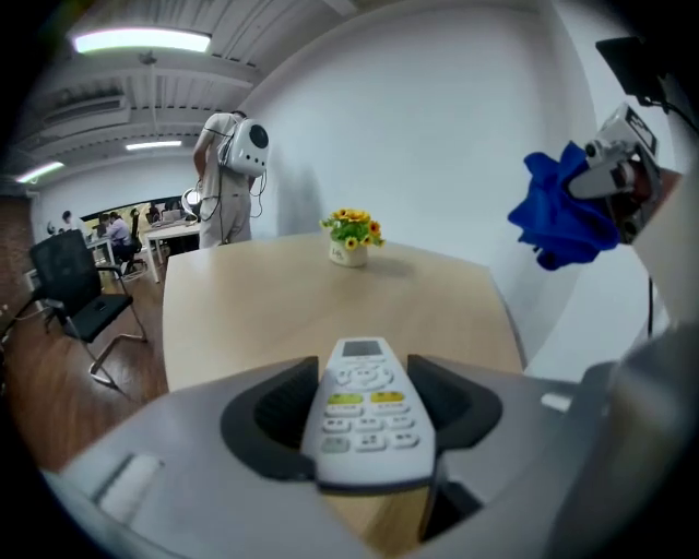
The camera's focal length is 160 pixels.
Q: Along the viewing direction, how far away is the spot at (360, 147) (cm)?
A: about 87.4 cm
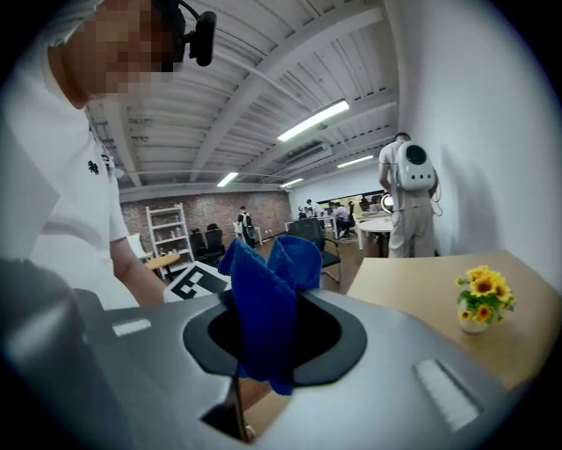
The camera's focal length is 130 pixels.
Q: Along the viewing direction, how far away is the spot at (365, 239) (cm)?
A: about 311.9 cm
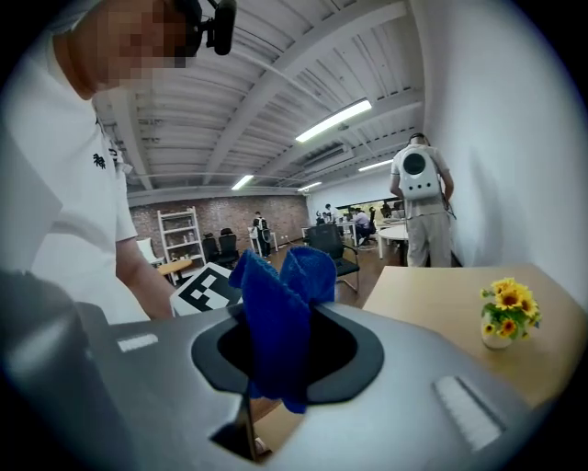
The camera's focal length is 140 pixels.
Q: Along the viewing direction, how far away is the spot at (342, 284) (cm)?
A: about 194.1 cm
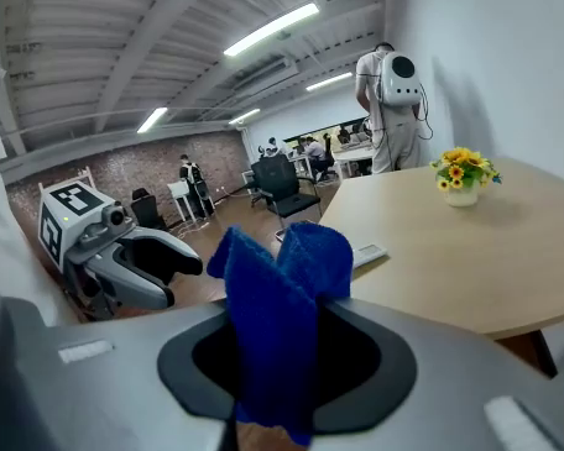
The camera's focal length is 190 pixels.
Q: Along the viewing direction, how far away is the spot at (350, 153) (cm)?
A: about 200.3 cm
